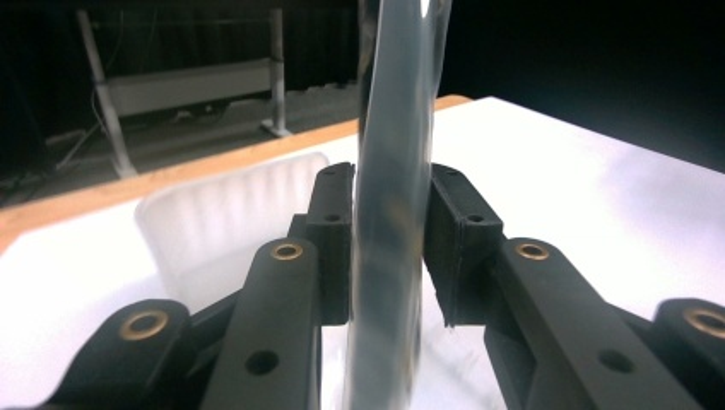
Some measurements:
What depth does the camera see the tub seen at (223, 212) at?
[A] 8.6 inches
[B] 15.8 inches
A
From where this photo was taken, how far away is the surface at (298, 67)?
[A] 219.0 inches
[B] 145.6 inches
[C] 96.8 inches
C
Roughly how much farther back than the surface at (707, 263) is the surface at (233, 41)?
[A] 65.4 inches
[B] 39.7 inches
A
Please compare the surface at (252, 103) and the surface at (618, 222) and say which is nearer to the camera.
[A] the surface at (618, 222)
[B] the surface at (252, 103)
A
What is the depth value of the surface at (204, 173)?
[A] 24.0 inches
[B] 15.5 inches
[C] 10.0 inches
B
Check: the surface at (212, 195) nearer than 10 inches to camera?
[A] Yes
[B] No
A
